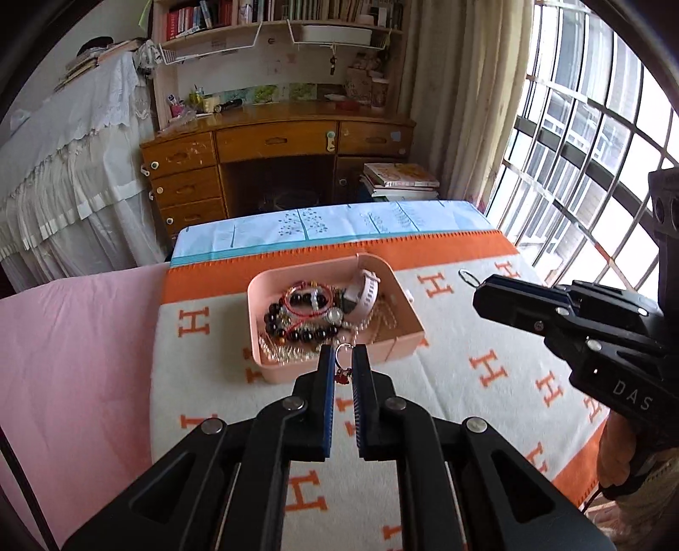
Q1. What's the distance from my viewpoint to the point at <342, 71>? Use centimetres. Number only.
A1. 107.5

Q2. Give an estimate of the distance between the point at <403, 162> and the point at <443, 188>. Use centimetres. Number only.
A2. 28.1

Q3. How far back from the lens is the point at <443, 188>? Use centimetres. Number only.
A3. 88.8

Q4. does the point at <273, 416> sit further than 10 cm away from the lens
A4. no

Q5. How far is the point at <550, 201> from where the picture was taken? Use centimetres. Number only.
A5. 61.5

